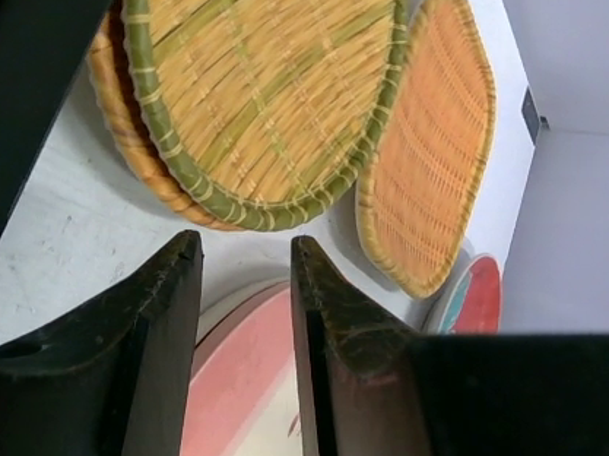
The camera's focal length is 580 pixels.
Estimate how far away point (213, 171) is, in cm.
21.6
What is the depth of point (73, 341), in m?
0.079
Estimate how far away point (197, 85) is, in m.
0.208
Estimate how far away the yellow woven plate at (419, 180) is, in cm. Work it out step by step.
Actual span ~ 20.1 cm
Edge pixels: (390, 277), (471, 14)
Span in pixels = sqrt((471 - 390)**2 + (277 - 14)**2) = 275 px
Depth = focal length * actual span / span in pixels = 580 * 20.1 / 275 = 42.4 cm
